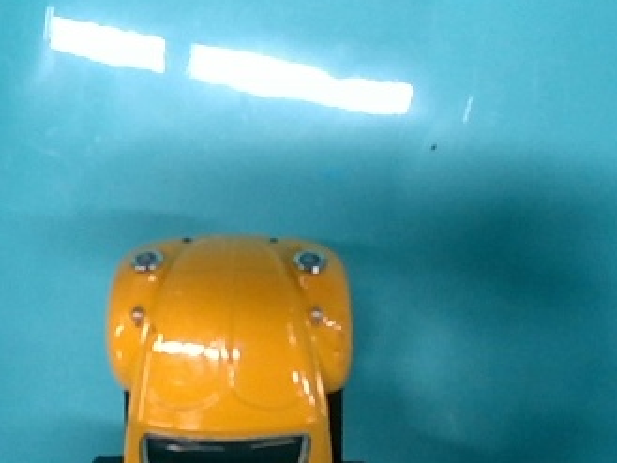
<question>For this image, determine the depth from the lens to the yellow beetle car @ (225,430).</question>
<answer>About 13.1 cm</answer>
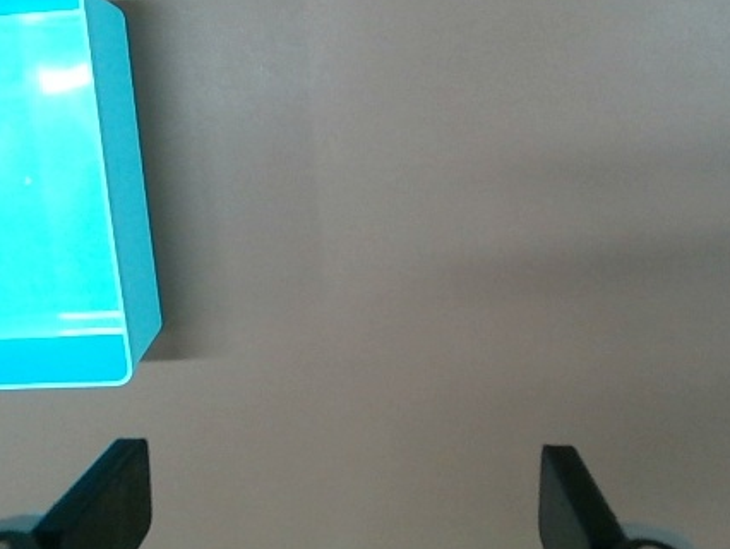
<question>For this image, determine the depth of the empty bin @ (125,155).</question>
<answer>About 56.9 cm</answer>
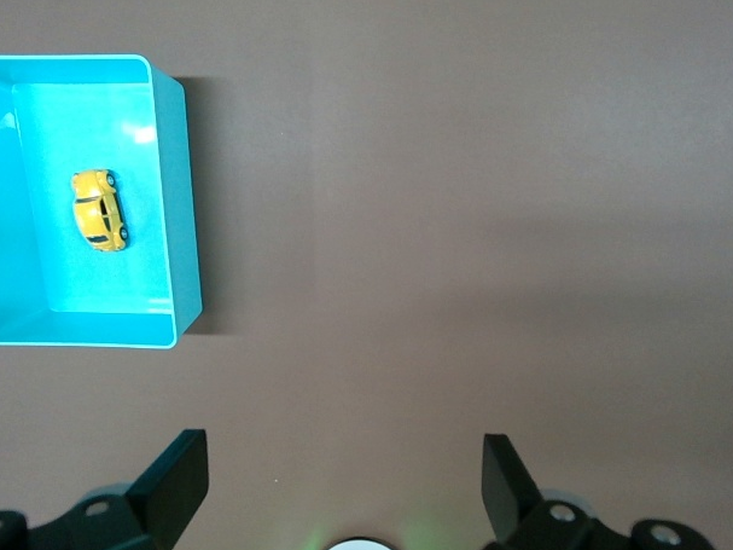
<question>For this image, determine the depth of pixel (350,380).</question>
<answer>About 65.8 cm</answer>
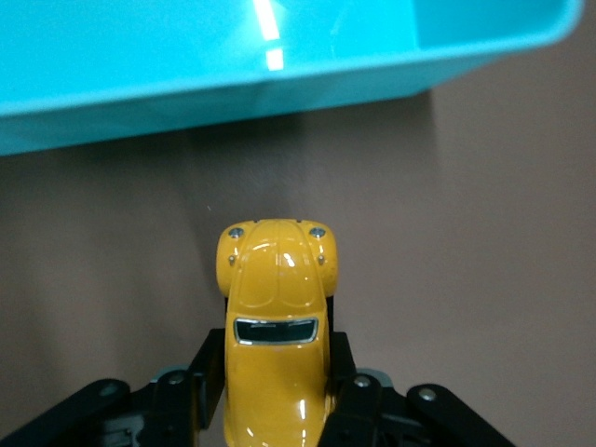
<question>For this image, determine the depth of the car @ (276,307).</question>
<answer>About 13.1 cm</answer>
